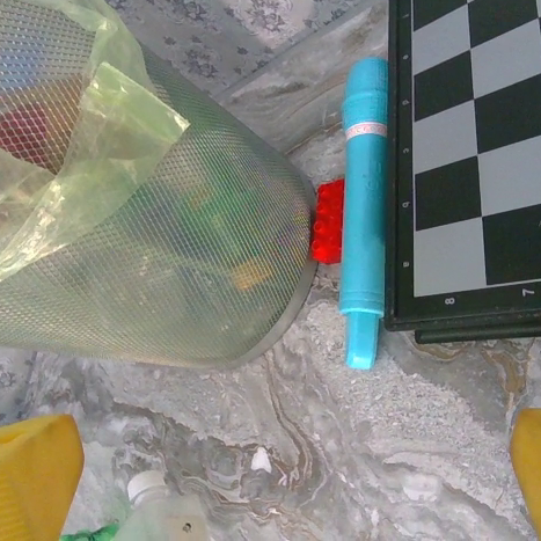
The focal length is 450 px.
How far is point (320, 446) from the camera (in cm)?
31.8
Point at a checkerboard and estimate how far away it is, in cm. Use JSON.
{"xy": [526, 126], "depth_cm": 24.5}
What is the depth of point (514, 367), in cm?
25.0
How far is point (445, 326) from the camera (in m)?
0.24
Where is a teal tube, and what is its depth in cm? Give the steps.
Location: (366, 94)
Edges: (360, 369), (366, 59)
Size in the image = √((366 - 360)² + (369 - 59)²) = 310 px
Physical size ≈ 23.2 cm
Distance = focal length × physical size / size in the image = 450 × 23.2 / 310 = 33.7 cm
